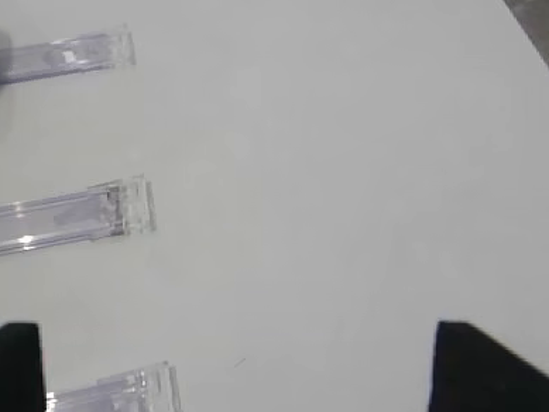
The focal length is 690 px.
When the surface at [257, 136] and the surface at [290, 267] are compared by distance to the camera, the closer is the surface at [290, 267].
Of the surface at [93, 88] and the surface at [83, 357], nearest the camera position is the surface at [83, 357].
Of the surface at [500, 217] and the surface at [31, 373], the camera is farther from the surface at [500, 217].
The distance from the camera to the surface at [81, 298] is 0.37 m.
